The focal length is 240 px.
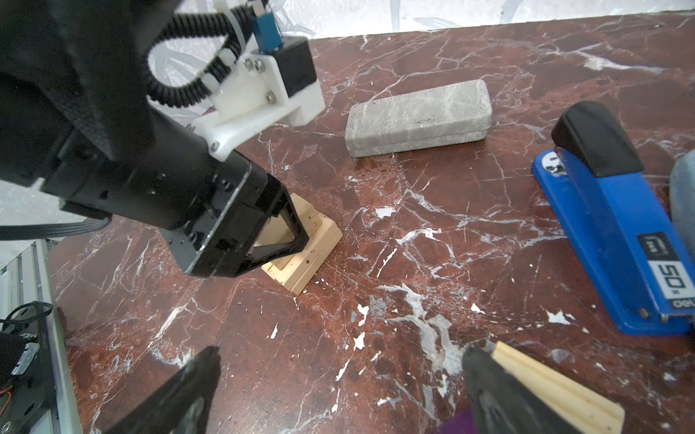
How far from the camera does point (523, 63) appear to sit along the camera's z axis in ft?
1.054

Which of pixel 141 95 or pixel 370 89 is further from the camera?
pixel 370 89

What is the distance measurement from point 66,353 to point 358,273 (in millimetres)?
384

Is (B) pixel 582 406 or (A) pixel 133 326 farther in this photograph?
(A) pixel 133 326

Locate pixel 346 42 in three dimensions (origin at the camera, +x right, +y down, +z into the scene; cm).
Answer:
(1.9, -36.5, 54.2)

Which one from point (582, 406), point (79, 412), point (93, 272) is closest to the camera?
point (582, 406)

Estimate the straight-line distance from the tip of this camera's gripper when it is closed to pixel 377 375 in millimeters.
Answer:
116

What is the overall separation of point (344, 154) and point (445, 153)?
0.130 m

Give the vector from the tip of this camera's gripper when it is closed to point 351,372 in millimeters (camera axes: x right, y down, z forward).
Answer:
(11, 64, 100)

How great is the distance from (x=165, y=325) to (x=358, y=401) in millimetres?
235

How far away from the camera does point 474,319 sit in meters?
0.186

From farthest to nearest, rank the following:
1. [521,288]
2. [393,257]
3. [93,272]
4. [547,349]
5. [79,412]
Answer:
[93,272] > [79,412] > [393,257] > [521,288] > [547,349]

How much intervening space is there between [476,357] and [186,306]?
0.305m

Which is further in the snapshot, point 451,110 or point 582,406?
point 451,110

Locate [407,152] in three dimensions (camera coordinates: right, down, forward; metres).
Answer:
(0.085, -0.077, 0.303)

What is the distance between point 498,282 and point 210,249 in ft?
0.682

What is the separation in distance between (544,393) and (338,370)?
0.438 feet

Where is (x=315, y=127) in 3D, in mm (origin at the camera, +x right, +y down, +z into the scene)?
(-37, -139, 400)

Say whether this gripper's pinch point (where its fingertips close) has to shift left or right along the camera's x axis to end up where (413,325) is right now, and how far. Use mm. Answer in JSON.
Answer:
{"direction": "right", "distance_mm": 62}

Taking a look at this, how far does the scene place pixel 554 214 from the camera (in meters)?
0.208

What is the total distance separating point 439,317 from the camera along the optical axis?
19.5 centimetres

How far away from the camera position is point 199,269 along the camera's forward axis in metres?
0.132

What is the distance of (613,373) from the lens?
0.149 metres

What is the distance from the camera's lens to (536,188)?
8.85 inches

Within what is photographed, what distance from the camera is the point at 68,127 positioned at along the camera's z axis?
94mm

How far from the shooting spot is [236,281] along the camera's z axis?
0.919 ft

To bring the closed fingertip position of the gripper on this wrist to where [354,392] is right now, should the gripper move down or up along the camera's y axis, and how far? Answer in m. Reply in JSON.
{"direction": "down", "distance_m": 0.073}
